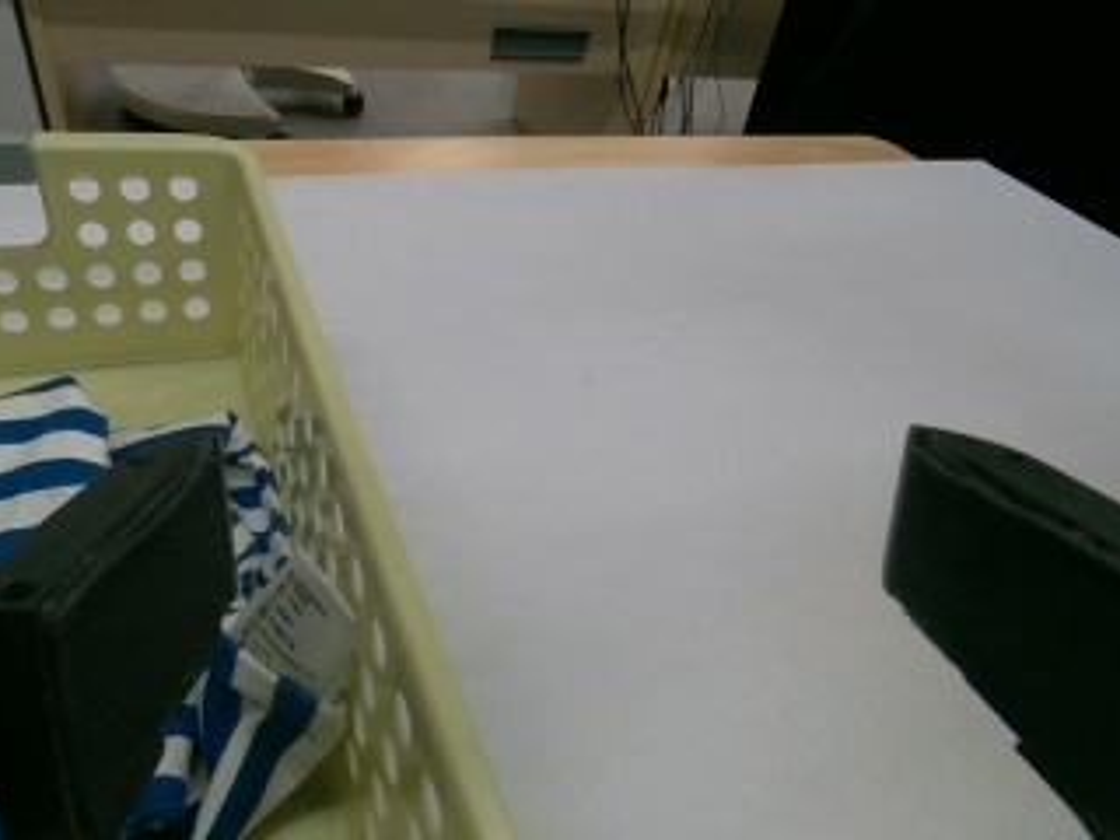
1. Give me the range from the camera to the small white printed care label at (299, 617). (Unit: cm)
Roughly 15.8 cm from the viewpoint.
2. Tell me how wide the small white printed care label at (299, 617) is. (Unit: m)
0.024 m wide.
